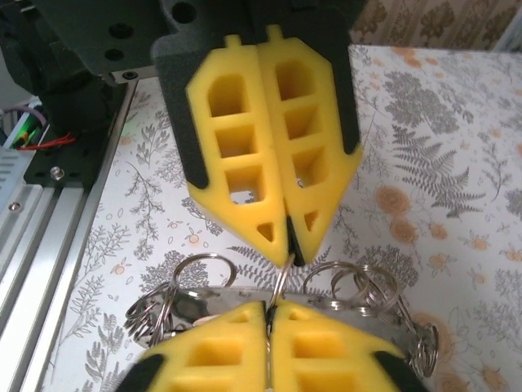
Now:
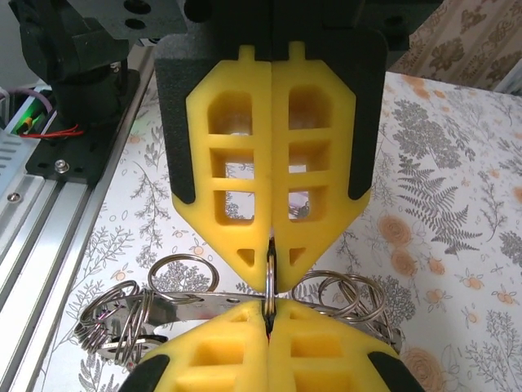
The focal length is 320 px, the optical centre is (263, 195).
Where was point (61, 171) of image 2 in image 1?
[57, 177]
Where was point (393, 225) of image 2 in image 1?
[390, 195]
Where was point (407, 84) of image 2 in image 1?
[397, 55]
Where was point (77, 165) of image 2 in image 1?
[71, 170]
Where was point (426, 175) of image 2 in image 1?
[423, 143]
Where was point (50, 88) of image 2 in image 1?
[40, 102]
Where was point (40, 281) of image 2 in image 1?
[44, 281]
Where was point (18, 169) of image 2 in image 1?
[17, 180]
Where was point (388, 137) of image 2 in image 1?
[380, 110]
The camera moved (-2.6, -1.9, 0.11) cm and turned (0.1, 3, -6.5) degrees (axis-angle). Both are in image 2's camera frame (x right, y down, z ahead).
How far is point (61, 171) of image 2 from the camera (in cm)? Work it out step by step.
In image 1: (57, 177)
Lens distortion: small
Corrected for the turn = (57, 177) rotated by (-0.1, -3, 6.5) degrees = (36, 152)
Disparity in x = 36 - 61 = -25 px
Pixels from centre = 36 - 263 = -227 px
Depth = (focal length · move right - pixels from centre · move ahead) / disparity = (320 · (-2.6) - (-227) · 0.11) / (-25) = (-832 - (-24.97)) / (-25) = -807.03 / (-25) = 32.3 cm
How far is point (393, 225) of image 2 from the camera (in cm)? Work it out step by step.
In image 1: (390, 195)
Lens distortion: small
Corrected for the turn = (390, 195) rotated by (-0.1, -3, 6.5) degrees = (370, 209)
Disparity in x = 370 - 393 = -23 px
Pixels from centre = 370 - 263 = 107 px
Depth = (focal length · move right - pixels from centre · move ahead) / disparity = (320 · (-2.6) - 107 · 0.11) / (-23) = (-832 - 11.77) / (-23) = -843.77 / (-23) = 36.7 cm
